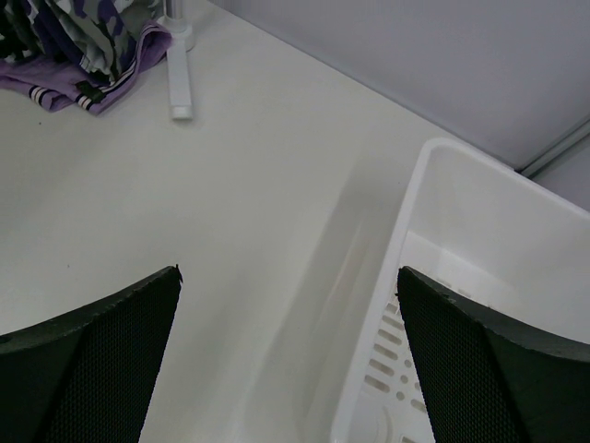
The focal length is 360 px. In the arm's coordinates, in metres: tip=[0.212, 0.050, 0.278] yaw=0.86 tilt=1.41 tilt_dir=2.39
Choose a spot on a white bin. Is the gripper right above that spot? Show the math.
White bin: at (484, 231)
Going straight down, the gripper lands at: (220, 371)
Gap right in the image ~ 0.303 m
Gap up in the image ~ 0.163 m
Image right, in the arm's axes = (cos(yaw), sin(yaw)) = (cos(0.86), sin(0.86)) = (0.652, 0.758)
Image up, in the arm's axes = (-sin(yaw), cos(yaw)) = (-0.758, 0.652)
Move = gap right * image right + gap up * image up = 0.303 * (0.652, 0.758) + 0.163 * (-0.758, 0.652) = (0.074, 0.336) m
Target = tip + move = (0.212, 0.050) + (0.074, 0.336) = (0.286, 0.386) m
Distance to move = sqrt(0.074**2 + 0.336**2) = 0.344 m
Lined up (within 0.02 m)? 0.344 >= 0.02, so no
